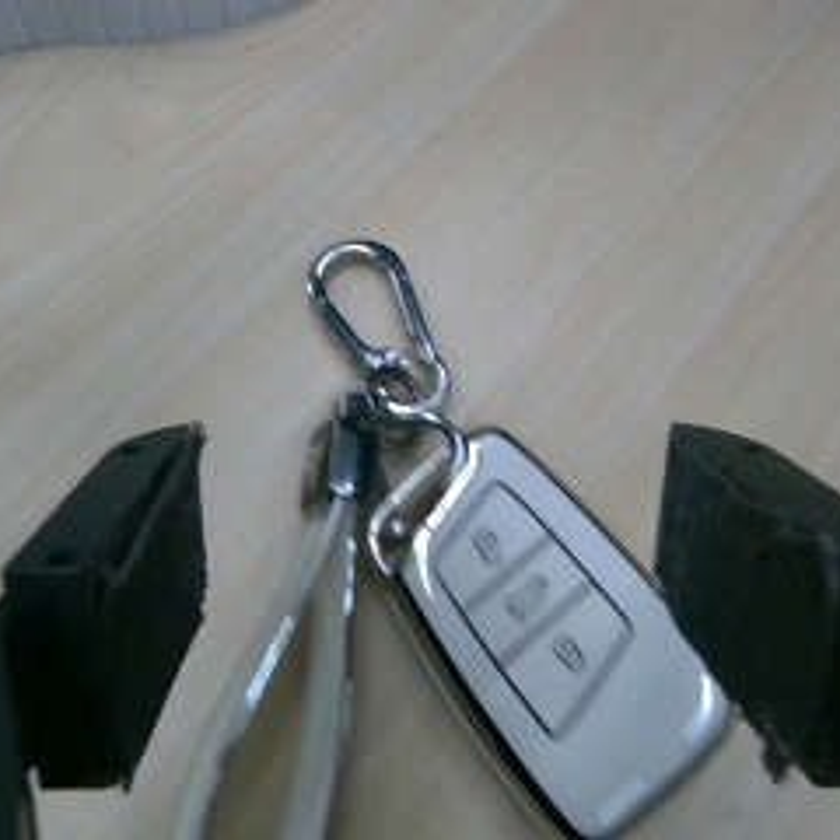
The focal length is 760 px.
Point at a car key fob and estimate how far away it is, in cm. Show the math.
Pixel: (589, 698)
Opposite edges: (448, 491), (659, 797)
Size in pixels = √((659 − 448)² + (797 − 491)²) = 372 px
Actual size ≈ 5.9 cm
Depth = focal length × actual size ÷ size in pixels = 760 × 5.9 ÷ 372 = 12.1 cm
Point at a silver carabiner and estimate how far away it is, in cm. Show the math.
Pixel: (383, 362)
Opposite edges: (344, 349), (419, 311)
Size in pixels = √((419 − 344)² + (349 − 311)²) = 84 px
Actual size ≈ 1.9 cm
Depth = focal length × actual size ÷ size in pixels = 760 × 1.9 ÷ 84 = 17.2 cm
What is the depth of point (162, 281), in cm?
17.3
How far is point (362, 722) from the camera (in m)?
0.137
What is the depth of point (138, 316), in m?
0.170
